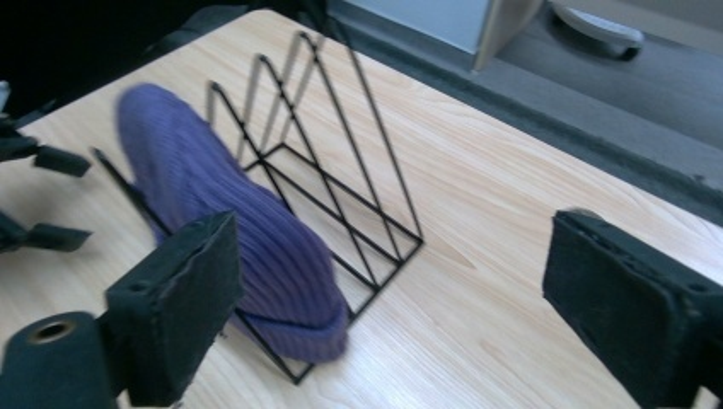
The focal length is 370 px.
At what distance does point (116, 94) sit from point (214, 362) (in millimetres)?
370

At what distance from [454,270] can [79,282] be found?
322 millimetres

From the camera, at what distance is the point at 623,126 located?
126.9 cm

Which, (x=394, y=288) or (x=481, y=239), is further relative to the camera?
(x=481, y=239)

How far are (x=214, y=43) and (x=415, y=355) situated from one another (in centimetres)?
48.7

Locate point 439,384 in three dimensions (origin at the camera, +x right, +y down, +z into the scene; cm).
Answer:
(5.7, 13.1, 26.9)

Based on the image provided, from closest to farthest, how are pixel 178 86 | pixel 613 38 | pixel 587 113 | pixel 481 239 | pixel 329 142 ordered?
pixel 481 239, pixel 329 142, pixel 178 86, pixel 587 113, pixel 613 38

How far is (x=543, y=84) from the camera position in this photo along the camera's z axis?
1.40 meters

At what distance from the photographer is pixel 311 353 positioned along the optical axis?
25.4 centimetres

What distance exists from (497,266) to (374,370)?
138 mm

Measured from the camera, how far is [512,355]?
0.28m

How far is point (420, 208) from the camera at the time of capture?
35.9 cm

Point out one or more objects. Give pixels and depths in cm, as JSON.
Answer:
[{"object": "rack", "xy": [341, 171], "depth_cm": 38.6}, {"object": "hat", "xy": [273, 249], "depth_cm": 17.9}]

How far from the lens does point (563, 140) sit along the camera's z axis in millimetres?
1234

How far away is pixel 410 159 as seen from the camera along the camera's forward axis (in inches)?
15.62

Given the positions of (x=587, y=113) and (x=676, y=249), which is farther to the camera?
(x=587, y=113)

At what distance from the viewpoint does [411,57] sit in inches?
59.73

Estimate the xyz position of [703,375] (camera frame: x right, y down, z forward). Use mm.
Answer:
(56, 28, 61)
